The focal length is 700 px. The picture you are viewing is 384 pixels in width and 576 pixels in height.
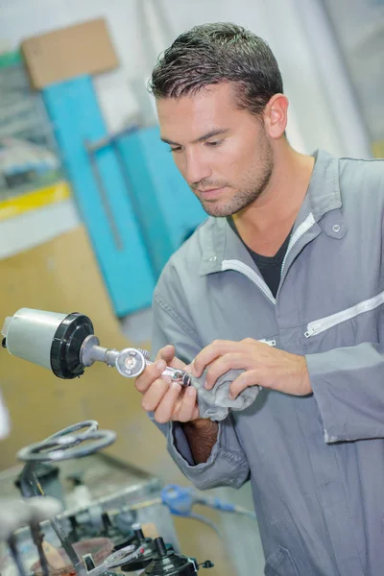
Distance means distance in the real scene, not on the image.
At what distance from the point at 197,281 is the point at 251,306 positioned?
13 centimetres

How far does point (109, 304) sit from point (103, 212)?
0.40 m

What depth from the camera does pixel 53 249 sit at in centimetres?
274

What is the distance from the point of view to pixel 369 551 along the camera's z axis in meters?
1.14

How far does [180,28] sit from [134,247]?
91cm

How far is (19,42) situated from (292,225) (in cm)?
199

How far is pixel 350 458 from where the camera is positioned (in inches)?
46.3

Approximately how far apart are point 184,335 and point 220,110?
1.36 feet

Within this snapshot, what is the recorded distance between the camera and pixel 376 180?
123cm

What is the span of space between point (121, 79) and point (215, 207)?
76.2 inches

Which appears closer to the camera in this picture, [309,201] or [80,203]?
[309,201]

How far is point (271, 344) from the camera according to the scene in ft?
4.04

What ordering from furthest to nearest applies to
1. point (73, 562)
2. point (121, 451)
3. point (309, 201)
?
point (121, 451)
point (309, 201)
point (73, 562)

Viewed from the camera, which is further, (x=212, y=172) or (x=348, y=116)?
(x=348, y=116)

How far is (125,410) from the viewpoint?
8.80ft

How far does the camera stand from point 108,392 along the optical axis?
2.59 m

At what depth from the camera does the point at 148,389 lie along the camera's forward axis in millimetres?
1060

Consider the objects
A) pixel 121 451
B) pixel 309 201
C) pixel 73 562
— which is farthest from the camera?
pixel 121 451

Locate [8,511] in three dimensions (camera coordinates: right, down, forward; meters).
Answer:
(-0.19, 0.23, 0.73)

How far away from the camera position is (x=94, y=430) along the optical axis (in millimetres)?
1100

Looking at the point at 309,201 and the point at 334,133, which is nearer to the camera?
the point at 309,201

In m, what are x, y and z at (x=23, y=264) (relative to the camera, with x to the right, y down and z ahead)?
(-0.63, -0.09, 2.64)

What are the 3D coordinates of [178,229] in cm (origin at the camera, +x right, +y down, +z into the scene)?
(-5, -23, 277)
